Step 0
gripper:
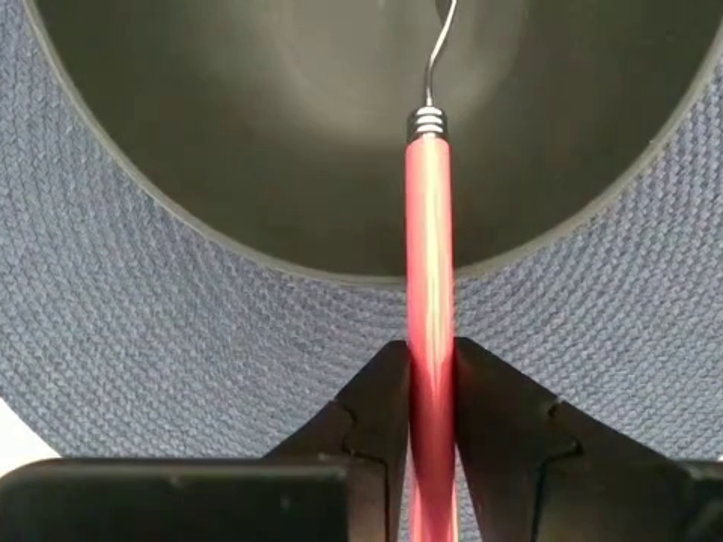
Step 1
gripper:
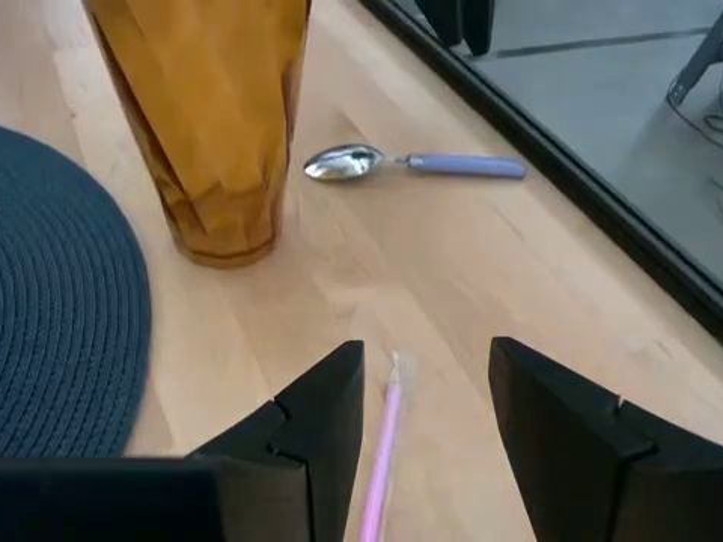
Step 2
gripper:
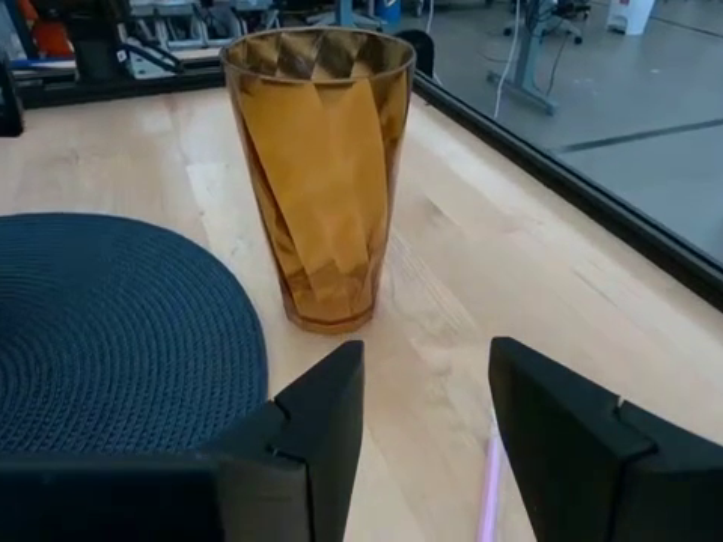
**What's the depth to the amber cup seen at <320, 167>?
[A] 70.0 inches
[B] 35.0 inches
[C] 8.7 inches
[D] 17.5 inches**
C

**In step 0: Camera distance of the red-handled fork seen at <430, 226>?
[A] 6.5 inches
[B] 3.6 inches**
B

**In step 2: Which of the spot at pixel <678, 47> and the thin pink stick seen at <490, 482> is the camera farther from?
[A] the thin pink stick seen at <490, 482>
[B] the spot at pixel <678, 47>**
B

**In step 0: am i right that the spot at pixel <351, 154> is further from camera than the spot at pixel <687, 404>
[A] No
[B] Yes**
A

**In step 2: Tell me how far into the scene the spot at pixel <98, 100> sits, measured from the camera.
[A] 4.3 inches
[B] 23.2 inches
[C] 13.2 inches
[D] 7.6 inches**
B

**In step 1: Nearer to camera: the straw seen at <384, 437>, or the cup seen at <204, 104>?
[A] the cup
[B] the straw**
A

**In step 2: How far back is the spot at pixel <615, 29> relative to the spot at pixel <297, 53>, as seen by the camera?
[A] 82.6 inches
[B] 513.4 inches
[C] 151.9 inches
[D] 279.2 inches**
C

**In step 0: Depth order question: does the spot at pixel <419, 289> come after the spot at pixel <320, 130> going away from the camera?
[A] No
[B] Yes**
A

